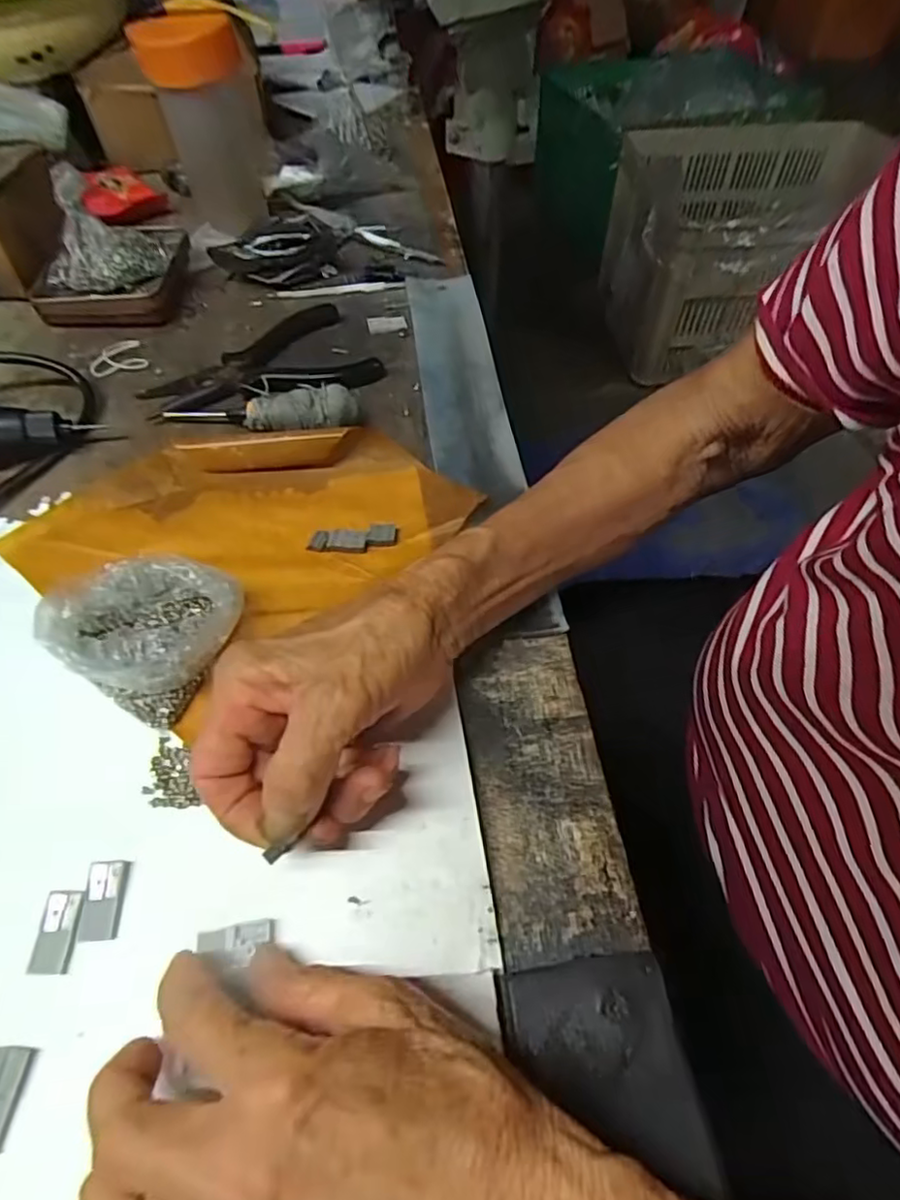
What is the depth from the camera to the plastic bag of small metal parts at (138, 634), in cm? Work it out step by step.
Edge pixels: (42, 597), (193, 697)
Real span across the view ≈ 8.3 cm
Span in the image = sqrt((193 - 42)^2 + (697 - 597)^2) = 181 px
Focal length ≈ 630 px
Distance = focal length * real span / span in the image = 630 * 8.3 / 181 = 28.9 cm
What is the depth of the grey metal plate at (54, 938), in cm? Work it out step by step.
Edge pixels: (69, 890), (45, 975)
Real span across the view ≈ 3.3 cm
Span in the image = sqrt((69 - 45)^2 + (975 - 890)^2) = 88 px
Distance = focal length * real span / span in the image = 630 * 3.3 / 88 = 23.6 cm
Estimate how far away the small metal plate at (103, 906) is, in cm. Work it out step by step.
Edge pixels: (112, 860), (95, 942)
Real span across the view ≈ 3.2 cm
Span in the image = sqrt((112 - 95)^2 + (942 - 860)^2) = 84 px
Distance = focal length * real span / span in the image = 630 * 3.2 / 84 = 24.0 cm
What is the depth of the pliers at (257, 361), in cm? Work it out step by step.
Edge pixels: (138, 396), (380, 361)
Real span across the view ≈ 16.7 cm
Span in the image = sqrt((380 - 138)^2 + (396 - 361)^2) = 245 px
Distance = focal length * real span / span in the image = 630 * 16.7 / 245 = 42.9 cm
